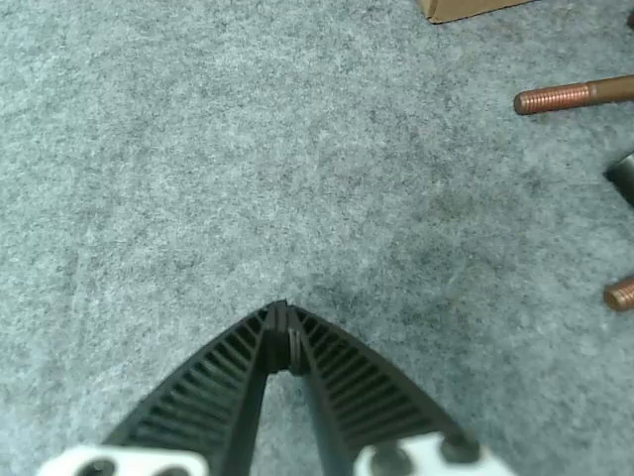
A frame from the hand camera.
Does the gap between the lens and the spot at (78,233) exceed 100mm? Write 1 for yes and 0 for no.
1
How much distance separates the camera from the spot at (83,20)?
211mm
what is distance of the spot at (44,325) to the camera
162mm
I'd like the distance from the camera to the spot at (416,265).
169mm
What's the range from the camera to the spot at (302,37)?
208mm
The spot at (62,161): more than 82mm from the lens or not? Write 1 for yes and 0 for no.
1
